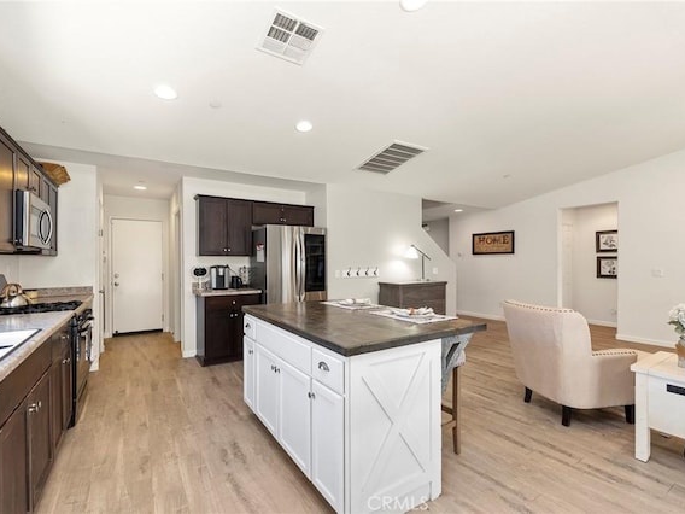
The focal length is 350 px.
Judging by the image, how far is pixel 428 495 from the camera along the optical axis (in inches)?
72.9

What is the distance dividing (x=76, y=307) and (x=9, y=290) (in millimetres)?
501

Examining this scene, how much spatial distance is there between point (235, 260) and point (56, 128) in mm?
2549

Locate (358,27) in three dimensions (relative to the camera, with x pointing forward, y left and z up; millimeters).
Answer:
(2163, -101, 1426)

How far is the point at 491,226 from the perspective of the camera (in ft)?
24.8

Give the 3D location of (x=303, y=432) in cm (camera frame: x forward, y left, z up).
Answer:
(193, 22, -97)

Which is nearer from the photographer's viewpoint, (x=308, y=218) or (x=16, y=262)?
(x=16, y=262)

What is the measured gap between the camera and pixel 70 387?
8.31 ft

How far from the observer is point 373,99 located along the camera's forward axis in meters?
2.99

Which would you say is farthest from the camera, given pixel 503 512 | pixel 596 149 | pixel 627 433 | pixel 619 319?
pixel 619 319

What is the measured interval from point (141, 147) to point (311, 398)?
3058 millimetres

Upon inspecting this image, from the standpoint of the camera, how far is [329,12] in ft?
6.68

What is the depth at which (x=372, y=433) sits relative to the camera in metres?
1.63

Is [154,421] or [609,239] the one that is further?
[609,239]

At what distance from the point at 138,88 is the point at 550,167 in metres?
5.24

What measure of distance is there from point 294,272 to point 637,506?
3.69 meters

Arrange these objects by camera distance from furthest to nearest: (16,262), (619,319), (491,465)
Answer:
(619,319), (16,262), (491,465)

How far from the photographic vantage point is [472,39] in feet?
7.67

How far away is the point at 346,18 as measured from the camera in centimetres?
209

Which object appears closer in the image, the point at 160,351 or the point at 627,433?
the point at 627,433

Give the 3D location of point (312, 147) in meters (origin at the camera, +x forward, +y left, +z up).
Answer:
(3.84, 0.33, 1.20)

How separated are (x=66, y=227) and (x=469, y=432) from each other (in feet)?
15.1

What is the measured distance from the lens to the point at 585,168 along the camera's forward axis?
5326mm
